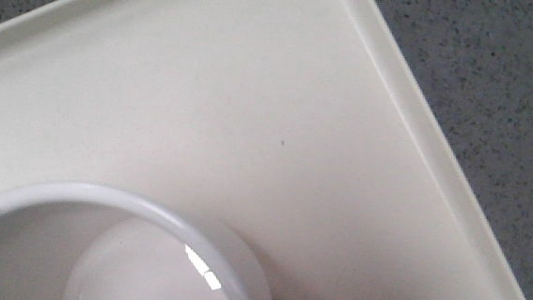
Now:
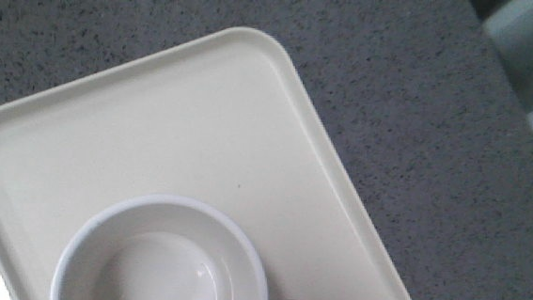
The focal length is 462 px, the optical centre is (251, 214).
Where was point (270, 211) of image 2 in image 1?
[325, 176]
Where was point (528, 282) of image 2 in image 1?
out of view
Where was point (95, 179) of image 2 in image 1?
[86, 139]
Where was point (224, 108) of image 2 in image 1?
[259, 32]
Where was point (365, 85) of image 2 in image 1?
out of view
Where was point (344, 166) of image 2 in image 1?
[429, 109]
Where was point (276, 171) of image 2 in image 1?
[334, 120]
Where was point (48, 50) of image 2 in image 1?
out of view
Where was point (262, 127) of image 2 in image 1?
[313, 57]
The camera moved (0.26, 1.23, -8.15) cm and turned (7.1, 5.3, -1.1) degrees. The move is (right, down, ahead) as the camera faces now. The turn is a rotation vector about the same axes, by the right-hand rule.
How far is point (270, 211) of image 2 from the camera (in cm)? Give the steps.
Same point in image 1: (325, 176)
Lens distortion: small
Without the rotation = (325, 176) rotated by (-7.1, -5.3, 1.1) degrees = (282, 234)
Disparity in y = 234 − 211 = 23 px
Pixels from centre = 234 − 214 = 20 px
Depth = (focal length × move down − pixels from centre × move ahead) / disparity = (462 × 1.23 − 20 × (-8.15)) / 23 = (568.26 − (-163)) / 23 = 731.26 / 23 = 31.8 cm
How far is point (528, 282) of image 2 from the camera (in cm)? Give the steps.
Same point in image 1: out of view, so can't triangulate
Depth by eye ≈ 35.6 cm
